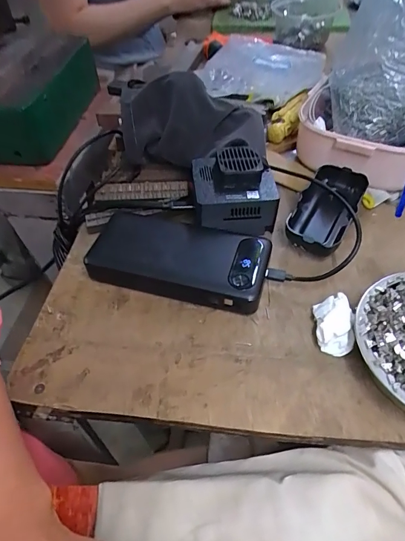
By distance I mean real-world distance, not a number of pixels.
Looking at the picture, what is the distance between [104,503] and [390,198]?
0.374 meters

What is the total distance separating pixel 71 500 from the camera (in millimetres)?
264

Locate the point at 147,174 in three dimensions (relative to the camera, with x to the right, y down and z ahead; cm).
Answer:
(-6.2, -10.7, 42.7)

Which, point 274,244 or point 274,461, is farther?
point 274,244

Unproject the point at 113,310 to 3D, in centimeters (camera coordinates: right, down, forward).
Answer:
(-7.5, 3.4, 32.5)

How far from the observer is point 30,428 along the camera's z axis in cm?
30.4

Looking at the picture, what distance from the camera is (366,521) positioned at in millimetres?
245

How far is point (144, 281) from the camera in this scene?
326 mm

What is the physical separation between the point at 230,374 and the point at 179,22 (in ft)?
2.178

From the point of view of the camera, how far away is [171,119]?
14.50 inches

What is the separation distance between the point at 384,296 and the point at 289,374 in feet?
0.307

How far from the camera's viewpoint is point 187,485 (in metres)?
0.268

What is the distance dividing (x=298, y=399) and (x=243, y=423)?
4.3 cm

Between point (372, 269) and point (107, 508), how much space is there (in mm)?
284

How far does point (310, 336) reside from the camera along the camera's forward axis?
0.302 meters

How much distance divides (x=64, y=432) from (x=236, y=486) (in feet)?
0.472

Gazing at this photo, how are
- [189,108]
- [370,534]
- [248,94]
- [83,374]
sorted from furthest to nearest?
[248,94]
[189,108]
[83,374]
[370,534]

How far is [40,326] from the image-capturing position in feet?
1.043

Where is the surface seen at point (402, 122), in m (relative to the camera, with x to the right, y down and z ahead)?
(0.197, -0.145, 0.375)

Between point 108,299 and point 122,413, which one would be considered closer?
point 122,413

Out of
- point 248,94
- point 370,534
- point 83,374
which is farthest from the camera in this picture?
point 248,94

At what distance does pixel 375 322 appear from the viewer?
0.914 ft

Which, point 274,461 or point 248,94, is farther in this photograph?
point 248,94
